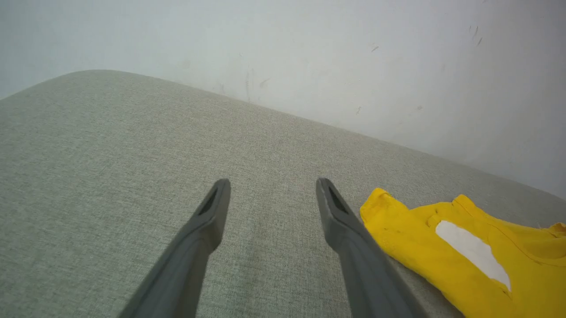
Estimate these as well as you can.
which is deeper the point at (44, 210) or the point at (93, 299)
=> The point at (44, 210)
Range to the point at (493, 184) (millimeters)?
=> Approx. 361 millimeters
In terms of distance to the camera, which is greater: the point at (317, 297) or the point at (449, 146)?
=> The point at (449, 146)
Which of the point at (412, 51) and the point at (308, 170) is the camera farther from?
=> The point at (412, 51)
